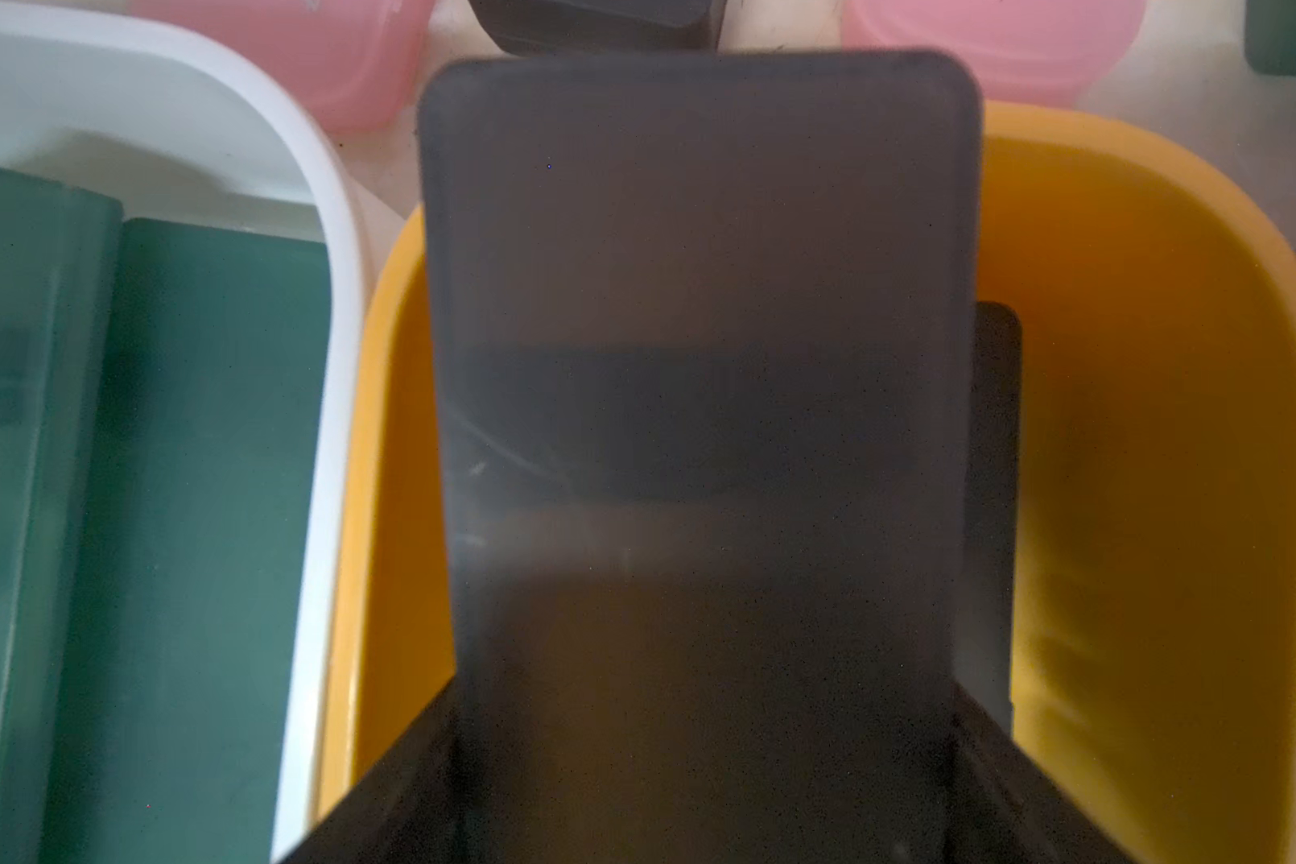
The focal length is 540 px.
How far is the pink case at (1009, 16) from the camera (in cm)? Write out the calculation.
Real size ≈ 7.7 cm
Edge pixels: (844, 16), (1141, 16)
Size in the image = 1141 − 844 = 297 px
Depth = focal length × real size / size in the image = 540 × 7.7 / 297 = 14.0 cm
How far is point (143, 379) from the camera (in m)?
0.136
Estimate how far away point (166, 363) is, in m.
0.137
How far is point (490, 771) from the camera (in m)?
0.078
